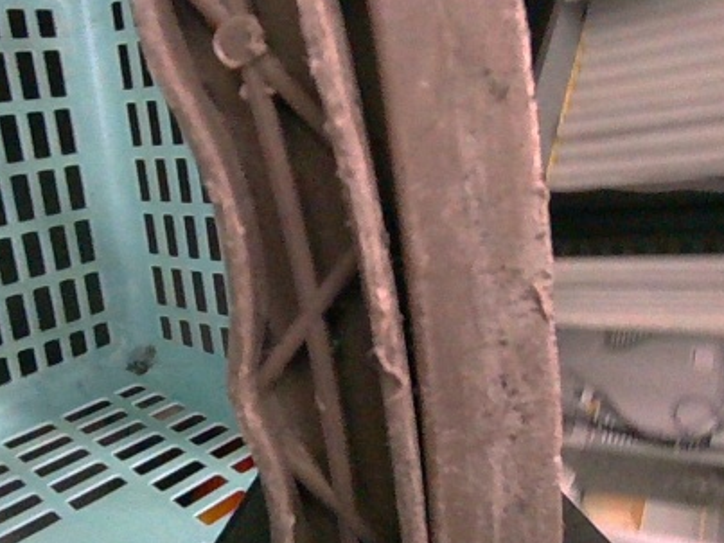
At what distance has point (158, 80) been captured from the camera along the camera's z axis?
0.074m

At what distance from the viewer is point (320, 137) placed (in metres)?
0.075

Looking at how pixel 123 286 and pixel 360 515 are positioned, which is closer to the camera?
pixel 360 515

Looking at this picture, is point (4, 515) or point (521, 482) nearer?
point (521, 482)

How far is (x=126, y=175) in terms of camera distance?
1.181 feet

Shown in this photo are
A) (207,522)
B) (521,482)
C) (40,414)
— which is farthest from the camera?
(40,414)

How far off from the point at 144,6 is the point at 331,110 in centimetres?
2.3

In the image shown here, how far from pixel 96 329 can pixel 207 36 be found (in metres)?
0.323

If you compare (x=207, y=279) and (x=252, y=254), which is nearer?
(x=252, y=254)

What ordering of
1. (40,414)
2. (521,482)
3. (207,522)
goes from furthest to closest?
(40,414)
(207,522)
(521,482)

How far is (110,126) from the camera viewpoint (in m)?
0.353

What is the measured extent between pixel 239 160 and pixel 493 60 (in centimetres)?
2.8

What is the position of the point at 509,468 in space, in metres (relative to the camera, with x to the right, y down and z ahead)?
(0.014, 0.019, 0.069)

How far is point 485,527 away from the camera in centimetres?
6.9

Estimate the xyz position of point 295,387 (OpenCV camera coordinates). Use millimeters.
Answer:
(-7, 12, 77)

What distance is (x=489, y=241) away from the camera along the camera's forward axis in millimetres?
70

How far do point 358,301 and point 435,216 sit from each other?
0.013m

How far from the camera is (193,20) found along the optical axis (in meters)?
0.074

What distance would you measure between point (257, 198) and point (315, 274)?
0.010m

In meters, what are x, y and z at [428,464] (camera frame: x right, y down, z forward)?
(0.006, 0.019, 0.070)

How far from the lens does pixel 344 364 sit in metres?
0.077

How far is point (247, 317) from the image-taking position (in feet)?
0.247
